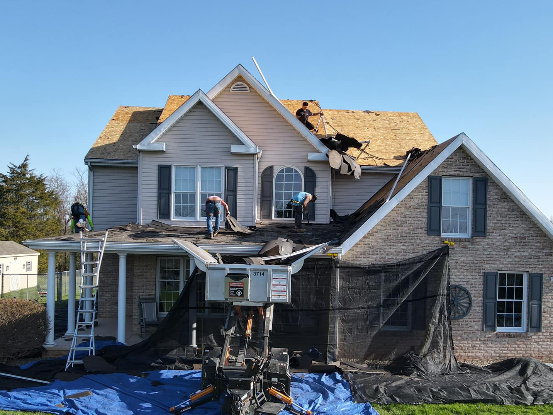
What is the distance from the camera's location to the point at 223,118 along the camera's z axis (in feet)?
46.2

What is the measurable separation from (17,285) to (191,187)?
21888 millimetres

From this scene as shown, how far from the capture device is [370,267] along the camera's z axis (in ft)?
34.5

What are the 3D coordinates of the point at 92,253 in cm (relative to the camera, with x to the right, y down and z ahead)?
(-469, 119, 1257)

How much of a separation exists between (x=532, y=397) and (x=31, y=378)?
30.6ft

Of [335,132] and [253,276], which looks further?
[335,132]

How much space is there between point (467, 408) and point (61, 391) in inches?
276

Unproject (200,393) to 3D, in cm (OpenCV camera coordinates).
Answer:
(-116, 285, 733)

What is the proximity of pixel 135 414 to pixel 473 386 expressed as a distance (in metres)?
6.06

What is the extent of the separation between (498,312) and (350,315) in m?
4.08

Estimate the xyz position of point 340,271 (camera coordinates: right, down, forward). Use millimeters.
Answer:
(1399, 1391, 10480)

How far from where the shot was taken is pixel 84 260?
1159 centimetres

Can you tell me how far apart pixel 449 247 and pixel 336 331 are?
11.4ft

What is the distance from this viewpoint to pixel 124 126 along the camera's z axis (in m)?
17.2

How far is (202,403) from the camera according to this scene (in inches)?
296

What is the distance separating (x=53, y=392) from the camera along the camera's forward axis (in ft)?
27.5

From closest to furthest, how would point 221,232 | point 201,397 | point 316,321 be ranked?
point 201,397
point 316,321
point 221,232

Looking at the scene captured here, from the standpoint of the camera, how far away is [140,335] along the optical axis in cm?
1312

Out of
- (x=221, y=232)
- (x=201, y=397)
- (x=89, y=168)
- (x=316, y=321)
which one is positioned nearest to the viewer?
(x=201, y=397)

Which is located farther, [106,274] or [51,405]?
[106,274]

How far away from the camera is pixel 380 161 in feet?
51.8

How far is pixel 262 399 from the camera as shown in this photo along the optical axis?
7.24 metres

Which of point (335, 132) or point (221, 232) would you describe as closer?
point (221, 232)
